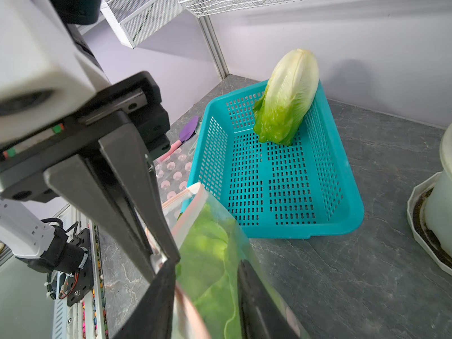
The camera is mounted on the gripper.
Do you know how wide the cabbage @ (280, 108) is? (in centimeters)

9.4

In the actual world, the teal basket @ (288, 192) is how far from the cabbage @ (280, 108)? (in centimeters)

16.0

